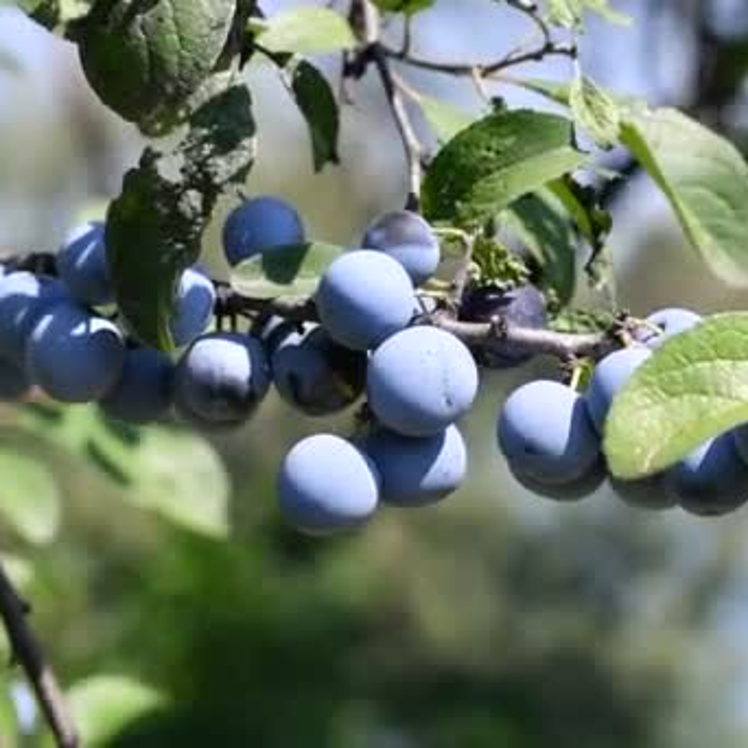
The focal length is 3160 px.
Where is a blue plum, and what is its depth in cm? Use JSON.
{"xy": [421, 381], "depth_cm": 43.8}
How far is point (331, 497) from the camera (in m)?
0.458
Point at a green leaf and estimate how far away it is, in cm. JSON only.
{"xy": [740, 386], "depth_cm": 40.2}
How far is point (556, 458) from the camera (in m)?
0.443
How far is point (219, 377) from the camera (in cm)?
46.6
